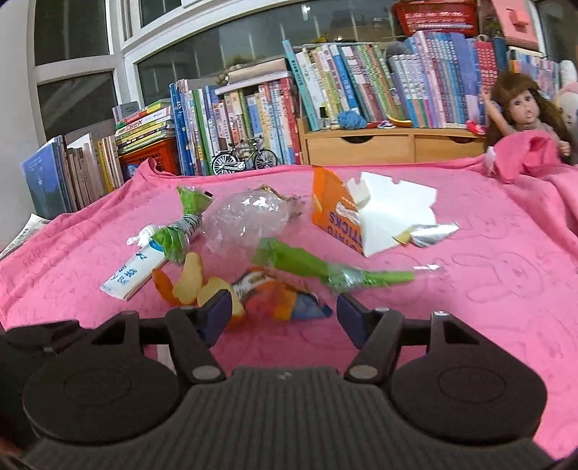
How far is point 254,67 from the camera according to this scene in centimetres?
59.0

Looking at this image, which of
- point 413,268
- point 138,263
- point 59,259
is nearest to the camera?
point 413,268

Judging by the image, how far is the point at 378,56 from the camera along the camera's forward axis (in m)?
0.508

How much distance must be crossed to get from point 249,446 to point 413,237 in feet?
0.912

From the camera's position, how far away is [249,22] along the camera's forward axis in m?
0.728

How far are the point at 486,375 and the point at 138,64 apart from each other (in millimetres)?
1281

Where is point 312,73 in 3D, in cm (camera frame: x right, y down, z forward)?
(6.4, -38.3, 57.3)

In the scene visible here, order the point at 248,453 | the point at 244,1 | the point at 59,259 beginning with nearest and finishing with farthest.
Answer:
the point at 248,453 → the point at 59,259 → the point at 244,1

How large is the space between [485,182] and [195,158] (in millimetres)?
707

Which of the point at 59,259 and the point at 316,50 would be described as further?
the point at 316,50

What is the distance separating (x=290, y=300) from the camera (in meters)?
0.204

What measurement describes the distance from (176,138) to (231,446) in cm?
77.6

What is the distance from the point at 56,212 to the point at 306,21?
0.942 meters

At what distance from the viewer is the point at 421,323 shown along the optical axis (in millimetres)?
80

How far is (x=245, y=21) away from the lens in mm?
728

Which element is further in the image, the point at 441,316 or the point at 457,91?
the point at 457,91

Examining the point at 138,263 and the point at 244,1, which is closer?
the point at 138,263

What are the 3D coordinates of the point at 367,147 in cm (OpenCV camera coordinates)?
(18.1, -18.6, 56.2)

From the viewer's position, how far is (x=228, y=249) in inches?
11.70

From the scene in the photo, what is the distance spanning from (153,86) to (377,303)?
1188mm

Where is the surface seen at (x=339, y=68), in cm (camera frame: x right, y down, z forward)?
(12.6, -39.0, 55.2)

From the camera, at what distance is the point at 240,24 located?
73.8 centimetres

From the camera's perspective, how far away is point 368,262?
270 millimetres
